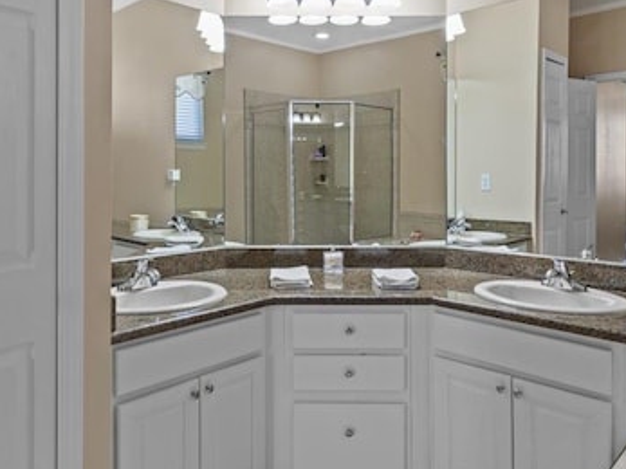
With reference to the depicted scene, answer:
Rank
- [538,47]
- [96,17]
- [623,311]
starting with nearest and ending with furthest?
1. [96,17]
2. [623,311]
3. [538,47]

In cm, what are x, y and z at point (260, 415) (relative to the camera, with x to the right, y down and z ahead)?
(-19, 65, 204)

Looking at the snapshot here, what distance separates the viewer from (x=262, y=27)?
2433 millimetres

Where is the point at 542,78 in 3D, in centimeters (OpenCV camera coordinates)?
(96, -66, 228)

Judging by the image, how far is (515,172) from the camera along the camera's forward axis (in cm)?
239

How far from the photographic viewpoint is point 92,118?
133 cm

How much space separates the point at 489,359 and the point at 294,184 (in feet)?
3.72

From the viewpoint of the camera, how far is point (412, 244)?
100 inches

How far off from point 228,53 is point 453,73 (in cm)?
104

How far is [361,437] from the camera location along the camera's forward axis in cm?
210

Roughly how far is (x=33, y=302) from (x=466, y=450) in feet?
4.99

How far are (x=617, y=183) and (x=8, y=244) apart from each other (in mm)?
2056

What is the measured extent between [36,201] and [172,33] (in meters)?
1.29

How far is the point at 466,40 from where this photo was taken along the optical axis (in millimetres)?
2419

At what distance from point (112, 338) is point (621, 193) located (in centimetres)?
185

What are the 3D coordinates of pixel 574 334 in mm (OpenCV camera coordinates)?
(785, 293, 1711)

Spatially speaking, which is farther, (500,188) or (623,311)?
(500,188)

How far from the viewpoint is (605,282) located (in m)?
2.15

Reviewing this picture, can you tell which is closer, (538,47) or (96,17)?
(96,17)

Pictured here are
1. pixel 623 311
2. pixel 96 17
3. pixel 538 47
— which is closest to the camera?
pixel 96 17

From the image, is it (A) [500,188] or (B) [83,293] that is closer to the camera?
(B) [83,293]

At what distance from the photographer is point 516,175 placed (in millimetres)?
2386

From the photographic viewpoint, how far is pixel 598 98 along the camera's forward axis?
2172 mm
